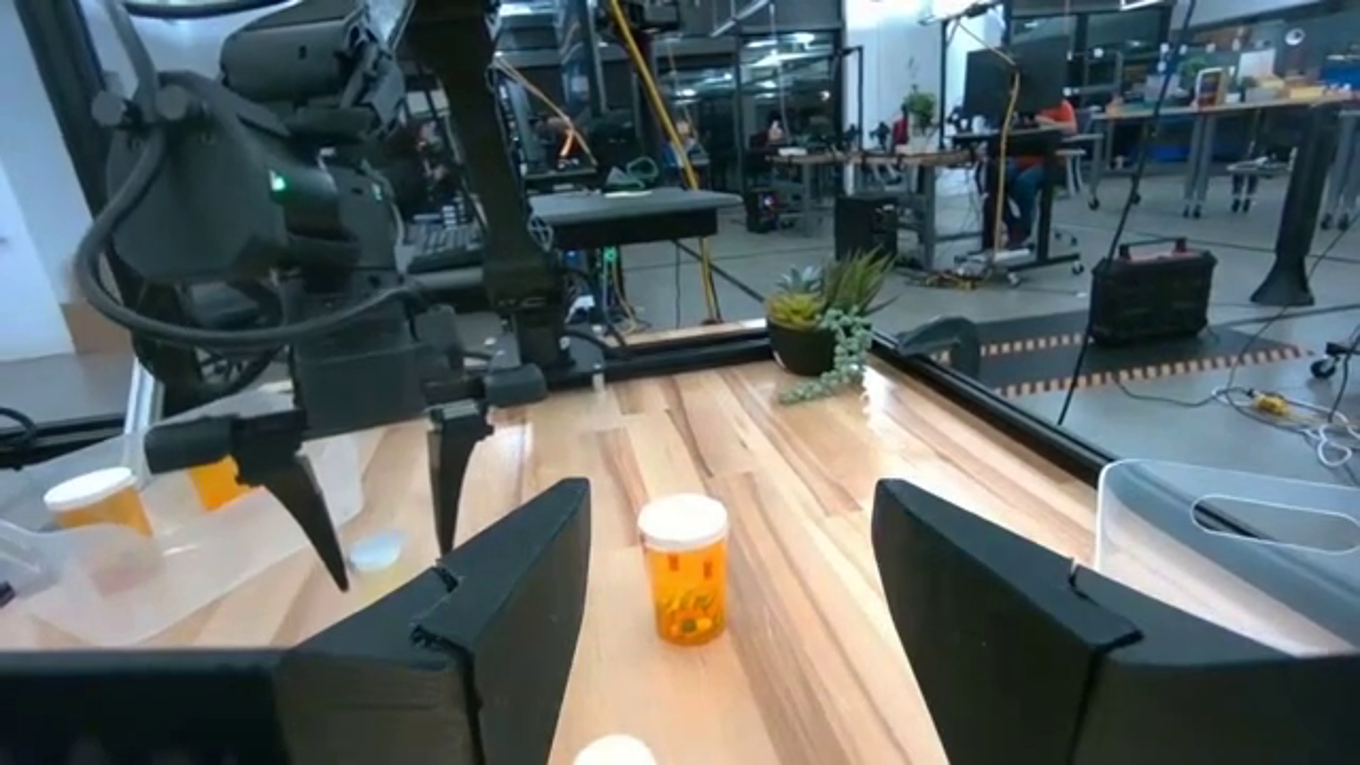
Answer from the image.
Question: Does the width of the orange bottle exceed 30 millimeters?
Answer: yes

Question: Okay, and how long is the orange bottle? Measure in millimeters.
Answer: 77 millimeters

